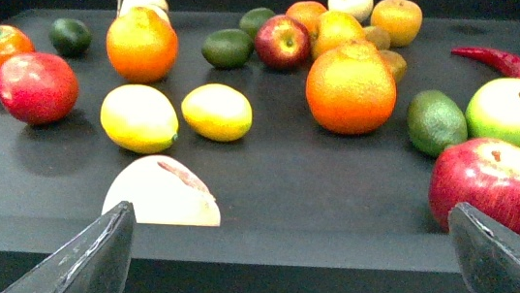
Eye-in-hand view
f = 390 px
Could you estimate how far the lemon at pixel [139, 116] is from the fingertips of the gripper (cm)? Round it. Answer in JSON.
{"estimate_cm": 31}
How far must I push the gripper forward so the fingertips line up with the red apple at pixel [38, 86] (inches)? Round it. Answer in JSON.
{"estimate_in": 12}
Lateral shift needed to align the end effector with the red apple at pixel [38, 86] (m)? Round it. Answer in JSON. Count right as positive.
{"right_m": -0.25}
